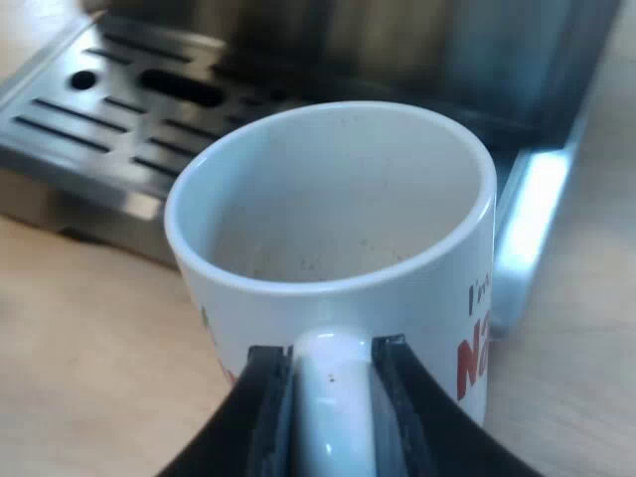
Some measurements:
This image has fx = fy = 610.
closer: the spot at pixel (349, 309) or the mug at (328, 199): The spot at pixel (349, 309).
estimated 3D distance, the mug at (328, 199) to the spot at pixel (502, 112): 173 mm.
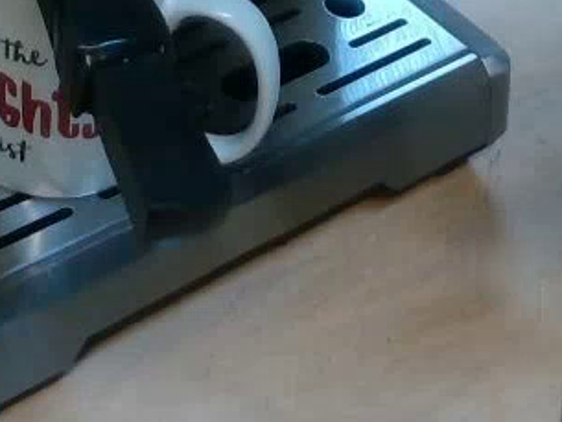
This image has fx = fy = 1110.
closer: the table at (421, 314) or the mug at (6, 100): The mug.
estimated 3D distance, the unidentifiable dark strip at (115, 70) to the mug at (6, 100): 124 mm.
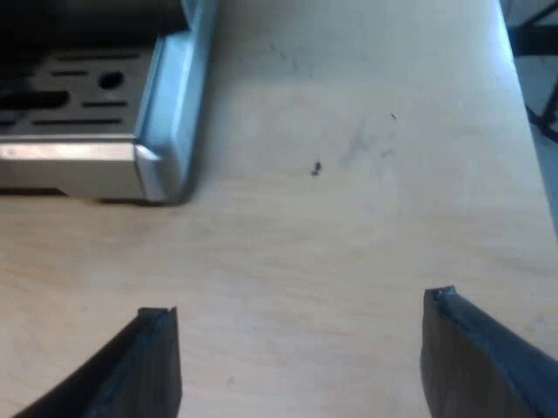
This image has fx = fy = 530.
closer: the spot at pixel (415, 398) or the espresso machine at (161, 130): The spot at pixel (415, 398).
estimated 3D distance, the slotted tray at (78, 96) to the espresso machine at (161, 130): 72 mm.
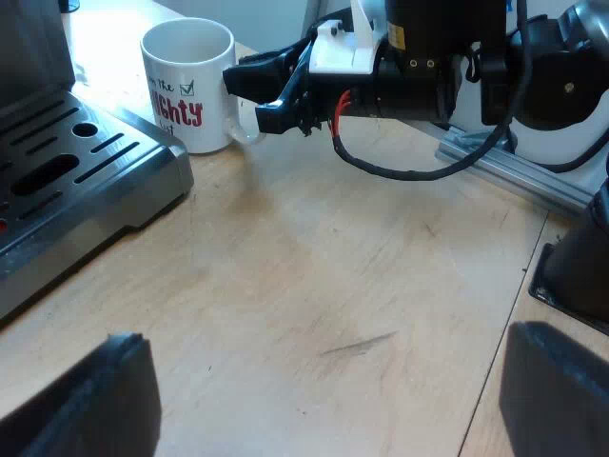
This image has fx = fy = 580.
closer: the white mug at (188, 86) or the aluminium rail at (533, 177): The white mug.
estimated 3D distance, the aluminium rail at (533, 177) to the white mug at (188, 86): 361 mm.
